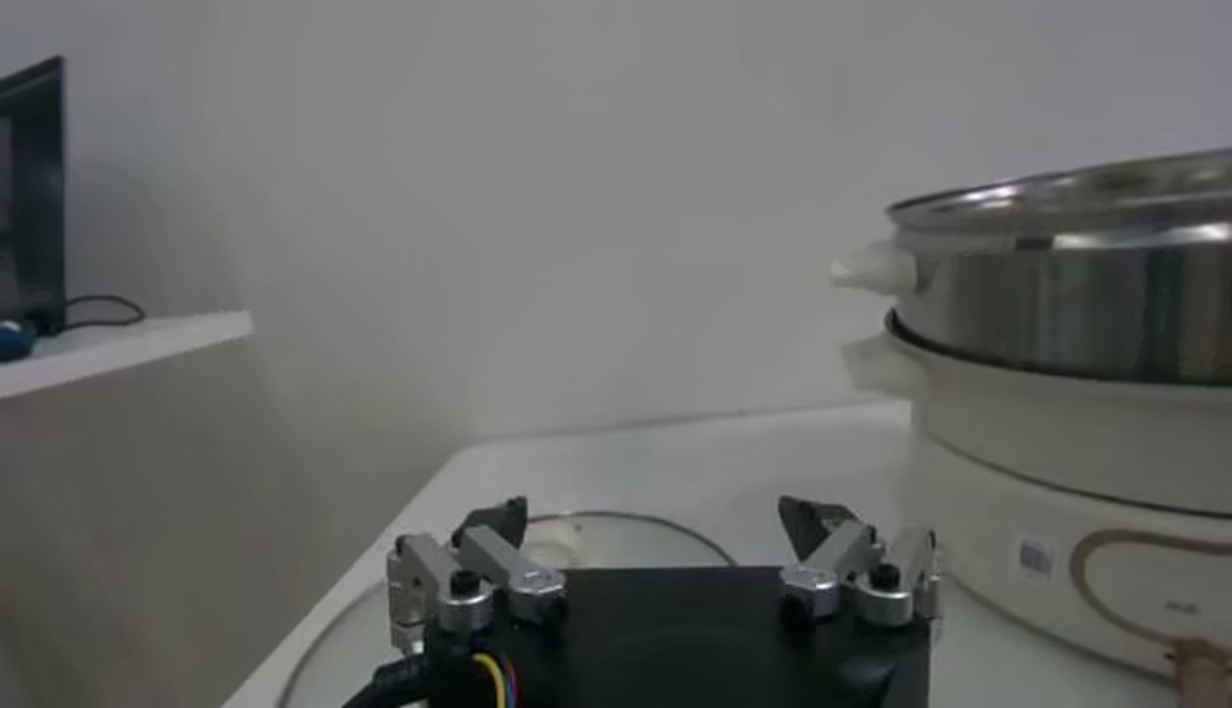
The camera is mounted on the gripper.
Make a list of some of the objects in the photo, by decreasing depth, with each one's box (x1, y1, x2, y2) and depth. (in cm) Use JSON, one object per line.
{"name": "black monitor", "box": [0, 58, 65, 333], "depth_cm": 61.3}
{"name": "blue computer mouse", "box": [0, 321, 38, 364], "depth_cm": 39.2}
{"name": "white electric cooker", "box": [832, 150, 1232, 675], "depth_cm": 26.5}
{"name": "stainless steel steamer pot", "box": [834, 150, 1232, 385], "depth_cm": 24.1}

